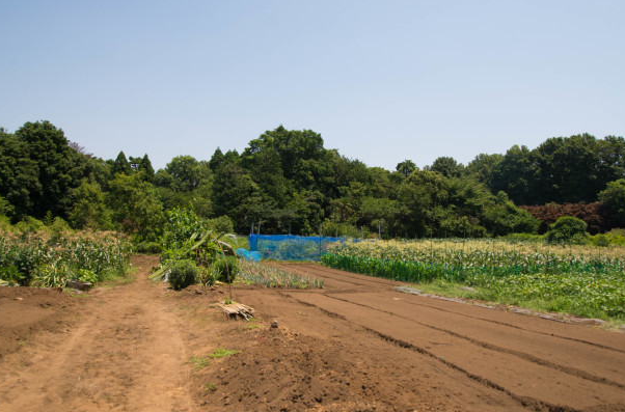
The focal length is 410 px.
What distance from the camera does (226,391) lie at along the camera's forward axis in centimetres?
574

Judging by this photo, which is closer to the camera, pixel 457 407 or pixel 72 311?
pixel 457 407

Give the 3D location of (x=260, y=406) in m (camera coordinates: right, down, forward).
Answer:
(-0.63, 2.43, 5.06)

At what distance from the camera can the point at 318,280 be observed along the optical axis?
58.8 feet

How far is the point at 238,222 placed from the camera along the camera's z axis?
47.9 metres

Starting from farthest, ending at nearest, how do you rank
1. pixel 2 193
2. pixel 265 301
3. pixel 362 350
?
pixel 2 193 > pixel 265 301 > pixel 362 350

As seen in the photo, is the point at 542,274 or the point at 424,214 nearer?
the point at 542,274

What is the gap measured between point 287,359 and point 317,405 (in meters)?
1.55

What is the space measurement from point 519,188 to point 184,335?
73.0 metres

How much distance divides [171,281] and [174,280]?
0.58 feet

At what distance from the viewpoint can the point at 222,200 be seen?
162 feet

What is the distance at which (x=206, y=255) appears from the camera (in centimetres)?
1744

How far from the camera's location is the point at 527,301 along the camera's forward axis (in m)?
12.2

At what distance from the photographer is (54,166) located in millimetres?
39551

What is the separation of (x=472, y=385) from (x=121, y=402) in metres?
4.67

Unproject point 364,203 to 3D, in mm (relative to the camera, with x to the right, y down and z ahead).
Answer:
(6501, -247, 49927)

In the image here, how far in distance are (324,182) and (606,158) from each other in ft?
146

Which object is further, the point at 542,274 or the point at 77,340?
the point at 542,274

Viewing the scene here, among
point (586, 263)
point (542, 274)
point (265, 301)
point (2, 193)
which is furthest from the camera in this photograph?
point (2, 193)

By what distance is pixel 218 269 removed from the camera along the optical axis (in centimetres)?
1659

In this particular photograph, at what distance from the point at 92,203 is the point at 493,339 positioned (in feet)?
114

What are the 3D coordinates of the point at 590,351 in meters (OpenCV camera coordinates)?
(4.92, 2.58, 6.97)

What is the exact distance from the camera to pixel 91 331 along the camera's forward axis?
910cm
